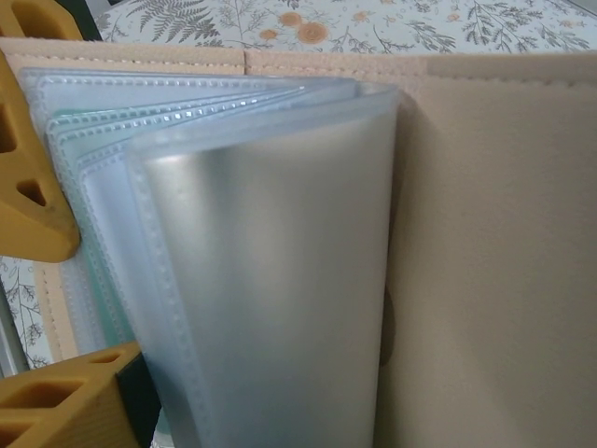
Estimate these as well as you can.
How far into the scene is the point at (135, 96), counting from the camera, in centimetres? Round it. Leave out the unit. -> 8
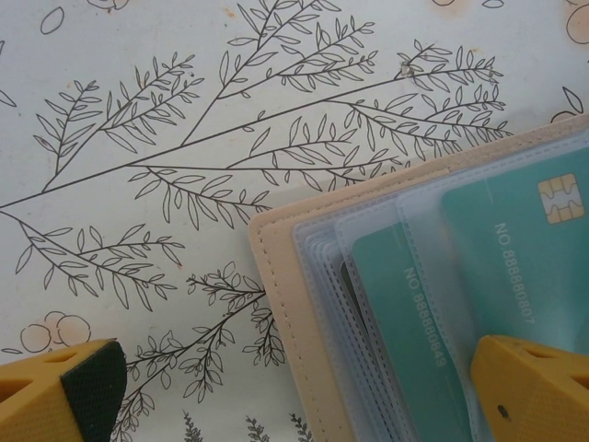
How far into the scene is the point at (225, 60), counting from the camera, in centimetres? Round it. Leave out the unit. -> 10
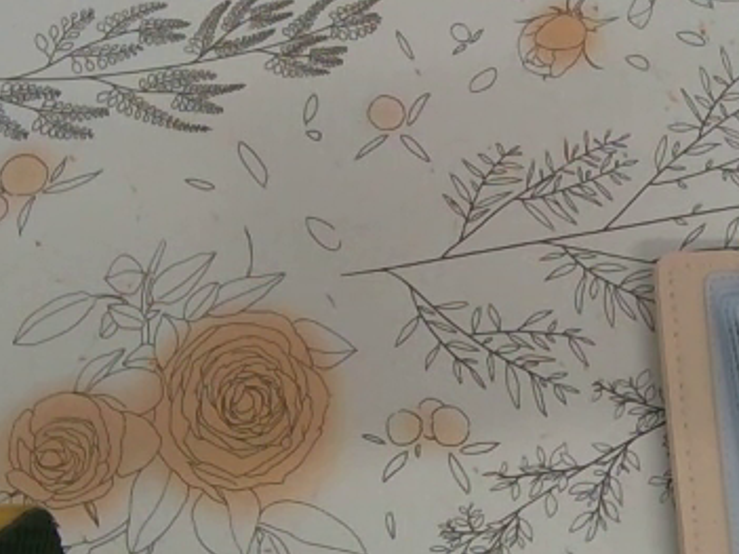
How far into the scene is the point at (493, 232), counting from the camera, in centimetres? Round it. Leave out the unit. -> 20
